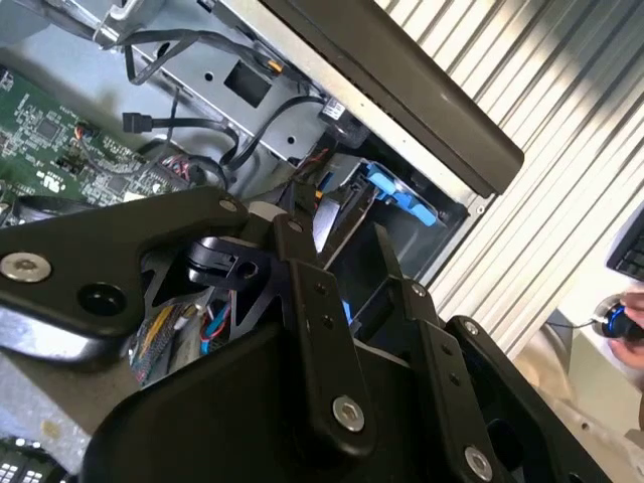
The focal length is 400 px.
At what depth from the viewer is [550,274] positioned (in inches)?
18.14

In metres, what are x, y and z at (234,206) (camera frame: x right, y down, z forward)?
(-0.024, -0.009, 0.109)

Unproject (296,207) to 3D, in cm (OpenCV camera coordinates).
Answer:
(-0.8, -1.1, 13.6)

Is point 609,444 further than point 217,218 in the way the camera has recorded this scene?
Yes

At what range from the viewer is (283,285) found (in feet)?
0.30

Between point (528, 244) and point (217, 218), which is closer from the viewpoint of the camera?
point (217, 218)

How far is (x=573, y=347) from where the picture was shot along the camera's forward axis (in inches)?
31.84

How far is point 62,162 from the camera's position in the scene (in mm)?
288

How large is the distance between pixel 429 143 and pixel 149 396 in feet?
0.59

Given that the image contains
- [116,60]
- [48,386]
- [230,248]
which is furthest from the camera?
[116,60]

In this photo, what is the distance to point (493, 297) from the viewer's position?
0.45 meters

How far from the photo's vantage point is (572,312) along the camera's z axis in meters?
0.62

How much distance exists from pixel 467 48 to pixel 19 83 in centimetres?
36.4

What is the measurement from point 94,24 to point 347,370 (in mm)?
214

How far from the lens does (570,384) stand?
2.523 feet

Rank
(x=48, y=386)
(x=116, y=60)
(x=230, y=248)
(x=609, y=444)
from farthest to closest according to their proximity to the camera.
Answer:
(x=609, y=444) > (x=116, y=60) > (x=230, y=248) > (x=48, y=386)

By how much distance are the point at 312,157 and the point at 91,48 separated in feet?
0.62

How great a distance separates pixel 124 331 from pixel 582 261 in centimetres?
53.0

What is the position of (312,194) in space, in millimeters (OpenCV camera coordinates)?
(-3, -17, 147)

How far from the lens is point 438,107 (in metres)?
0.20

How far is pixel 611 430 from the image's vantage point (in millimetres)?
631

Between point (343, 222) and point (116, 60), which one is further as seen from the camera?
point (116, 60)
